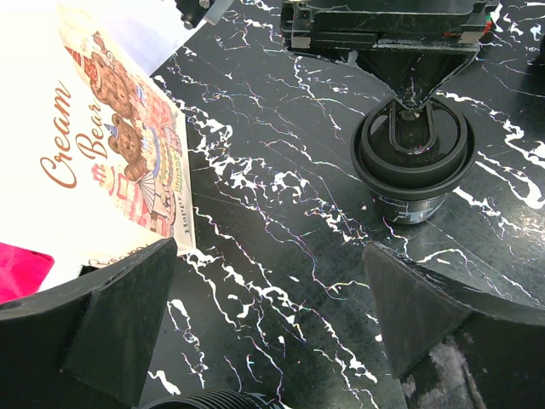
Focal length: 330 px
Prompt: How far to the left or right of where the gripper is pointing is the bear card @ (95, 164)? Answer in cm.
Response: The off-center distance of the bear card @ (95, 164) from the gripper centerline is 14.3 centimetres to the left.

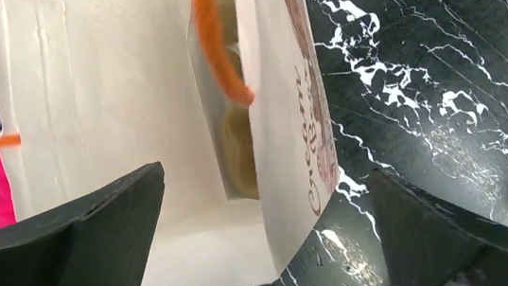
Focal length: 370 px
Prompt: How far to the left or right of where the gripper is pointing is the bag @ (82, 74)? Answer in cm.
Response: The off-center distance of the bag @ (82, 74) from the gripper centerline is 11.1 centimetres to the left.

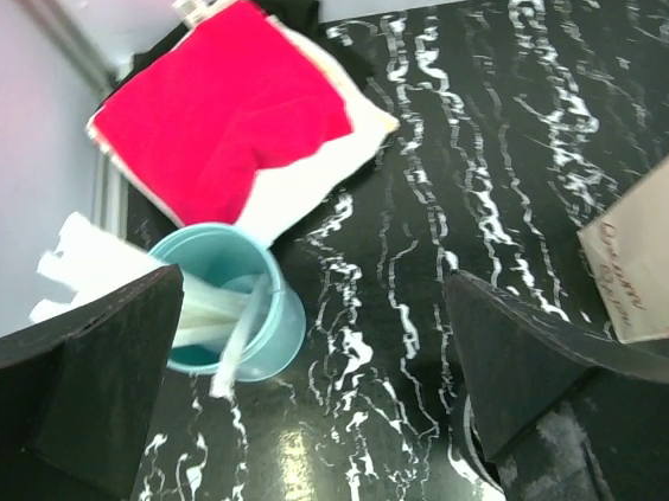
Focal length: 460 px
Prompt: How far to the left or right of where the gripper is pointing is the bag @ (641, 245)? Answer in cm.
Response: The off-center distance of the bag @ (641, 245) from the gripper centerline is 25.9 centimetres to the right.

